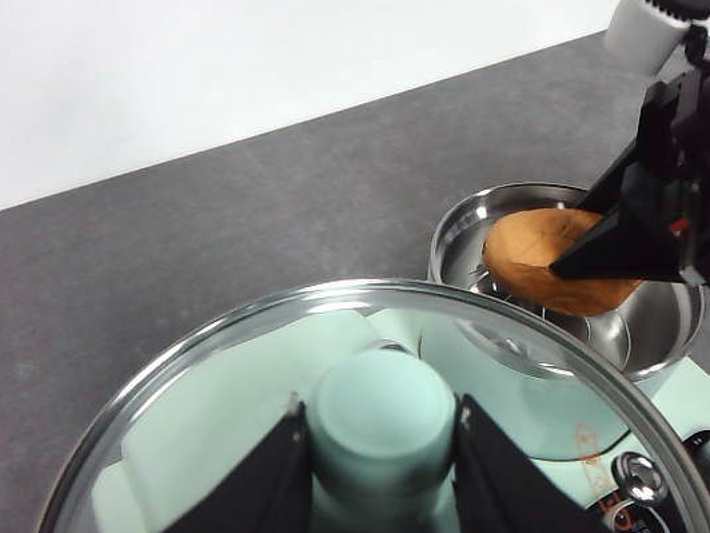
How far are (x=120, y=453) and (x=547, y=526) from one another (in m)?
0.131

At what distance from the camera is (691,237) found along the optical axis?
0.920 feet

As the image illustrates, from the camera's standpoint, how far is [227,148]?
0.669 metres

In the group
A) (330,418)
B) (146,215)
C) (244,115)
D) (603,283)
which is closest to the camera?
(330,418)

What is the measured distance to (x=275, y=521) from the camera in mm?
87

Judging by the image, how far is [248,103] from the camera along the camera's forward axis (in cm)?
66.3

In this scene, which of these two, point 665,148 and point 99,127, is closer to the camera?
point 665,148

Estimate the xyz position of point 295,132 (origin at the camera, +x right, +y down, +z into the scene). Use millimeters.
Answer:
(-67, -151, 692)

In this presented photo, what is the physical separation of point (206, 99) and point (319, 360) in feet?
1.629

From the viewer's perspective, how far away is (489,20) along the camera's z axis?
2.502 ft

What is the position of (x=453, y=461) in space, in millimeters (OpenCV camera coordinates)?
(17, 34, 106)

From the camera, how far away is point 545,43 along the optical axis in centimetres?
83.9

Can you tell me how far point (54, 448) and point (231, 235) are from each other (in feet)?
0.758

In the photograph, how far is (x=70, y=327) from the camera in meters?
0.496

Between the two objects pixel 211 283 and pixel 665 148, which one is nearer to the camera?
pixel 665 148

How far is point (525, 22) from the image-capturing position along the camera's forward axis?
795 millimetres

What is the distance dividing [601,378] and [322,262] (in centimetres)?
39.0

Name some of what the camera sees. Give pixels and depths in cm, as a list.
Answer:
- lid [187, 409]: 18.6 cm
- steamer [659, 321]: 35.9 cm
